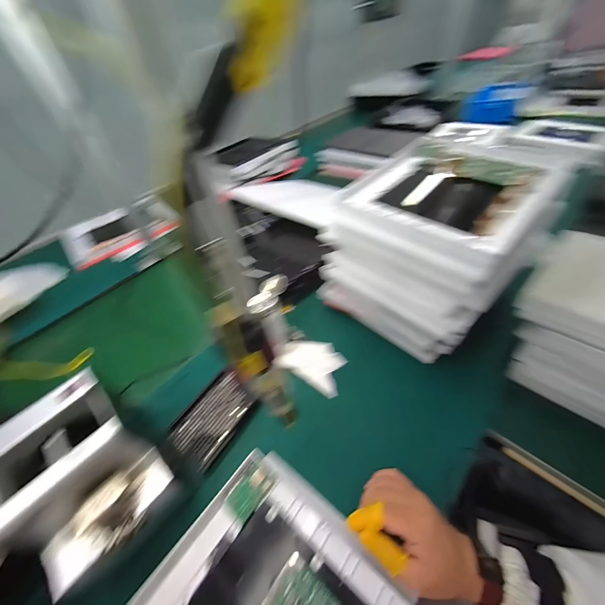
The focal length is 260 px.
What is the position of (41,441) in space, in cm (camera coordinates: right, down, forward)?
(-30.7, 16.3, 31.2)

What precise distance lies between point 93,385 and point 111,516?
15.0 cm

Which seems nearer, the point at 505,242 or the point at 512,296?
the point at 505,242

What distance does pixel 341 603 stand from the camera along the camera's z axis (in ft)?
0.91

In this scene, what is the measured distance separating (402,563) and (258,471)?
0.631 ft

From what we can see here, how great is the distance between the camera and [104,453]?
29.6 centimetres

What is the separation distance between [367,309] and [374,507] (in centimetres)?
29.6

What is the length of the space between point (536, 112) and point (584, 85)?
20.6 cm

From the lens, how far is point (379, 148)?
4.159 ft

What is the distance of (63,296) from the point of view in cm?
68.6

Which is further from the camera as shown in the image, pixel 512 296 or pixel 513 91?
pixel 513 91

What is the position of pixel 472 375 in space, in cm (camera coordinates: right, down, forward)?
(29.6, 12.7, 46.0)

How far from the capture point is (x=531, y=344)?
15.88 inches

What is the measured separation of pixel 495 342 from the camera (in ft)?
1.43

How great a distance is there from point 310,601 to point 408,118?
1.48 meters

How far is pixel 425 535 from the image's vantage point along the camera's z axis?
262 millimetres

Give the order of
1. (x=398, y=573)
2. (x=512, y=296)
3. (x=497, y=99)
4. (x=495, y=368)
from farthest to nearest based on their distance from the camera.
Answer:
(x=497, y=99) → (x=495, y=368) → (x=512, y=296) → (x=398, y=573)

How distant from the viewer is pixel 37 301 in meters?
0.67

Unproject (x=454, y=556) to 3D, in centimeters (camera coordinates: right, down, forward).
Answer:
(14.9, 24.8, 25.8)

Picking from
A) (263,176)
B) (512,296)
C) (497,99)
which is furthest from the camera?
(497,99)

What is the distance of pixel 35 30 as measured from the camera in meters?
0.47

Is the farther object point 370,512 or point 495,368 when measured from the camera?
point 495,368

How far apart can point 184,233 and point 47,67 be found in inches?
15.73
